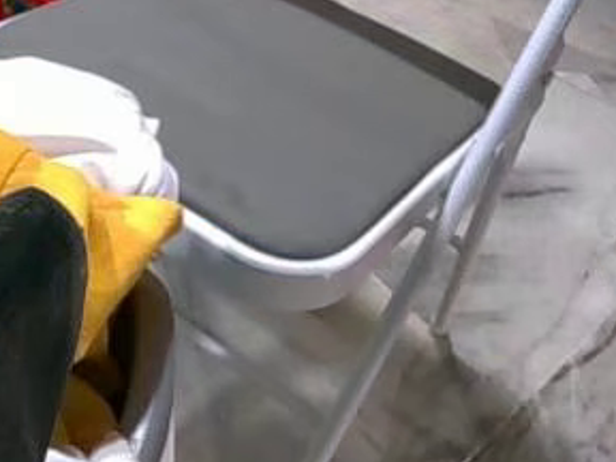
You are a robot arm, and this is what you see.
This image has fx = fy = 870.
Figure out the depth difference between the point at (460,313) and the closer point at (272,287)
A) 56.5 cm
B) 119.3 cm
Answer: A) 56.5 cm
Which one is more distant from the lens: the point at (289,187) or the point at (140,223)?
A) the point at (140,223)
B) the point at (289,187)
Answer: B) the point at (289,187)
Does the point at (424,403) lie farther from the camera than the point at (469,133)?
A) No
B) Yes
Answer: B) Yes
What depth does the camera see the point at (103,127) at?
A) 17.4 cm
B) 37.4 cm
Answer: B) 37.4 cm
